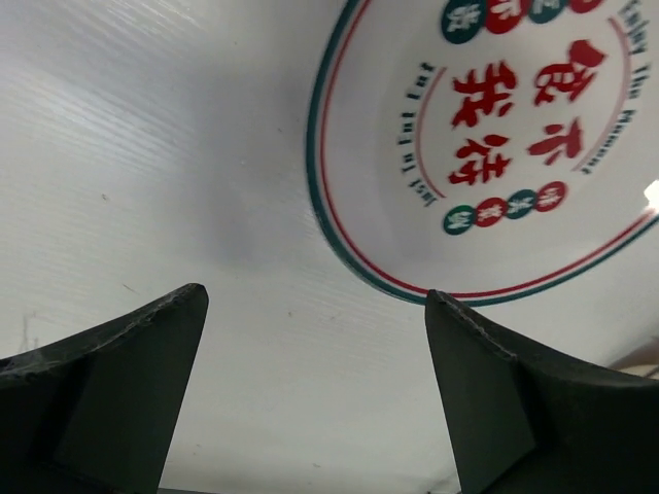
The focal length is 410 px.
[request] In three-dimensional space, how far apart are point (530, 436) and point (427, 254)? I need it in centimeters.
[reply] Just about 13.2 cm.
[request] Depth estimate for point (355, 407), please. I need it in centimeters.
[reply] Its depth is about 30.8 cm.
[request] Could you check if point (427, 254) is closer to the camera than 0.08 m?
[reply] No
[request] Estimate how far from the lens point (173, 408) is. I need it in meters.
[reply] Somewhere near 0.124 m.
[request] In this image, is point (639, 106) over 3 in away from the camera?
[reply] Yes
